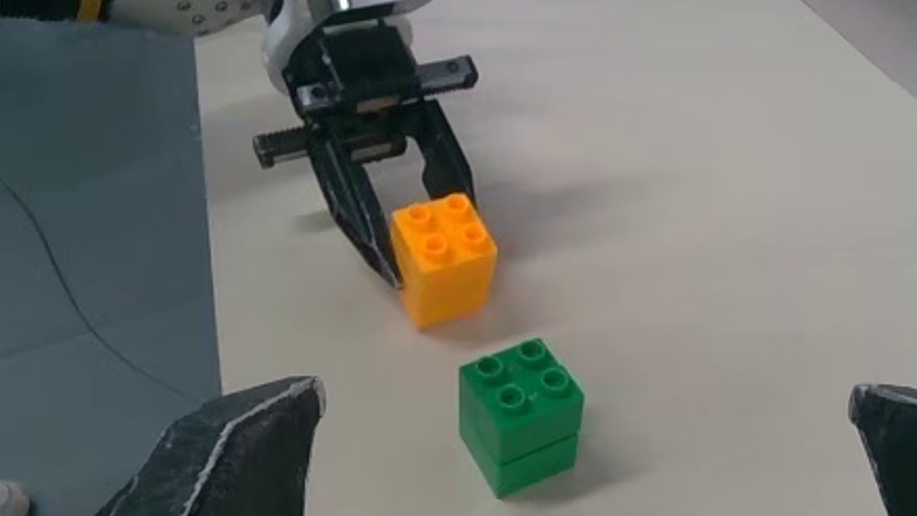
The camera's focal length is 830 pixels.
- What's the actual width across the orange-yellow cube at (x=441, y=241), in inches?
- About 1.5in
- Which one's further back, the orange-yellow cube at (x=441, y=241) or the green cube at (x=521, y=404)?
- The orange-yellow cube
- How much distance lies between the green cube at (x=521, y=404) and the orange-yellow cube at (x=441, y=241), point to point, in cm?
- About 7.8cm
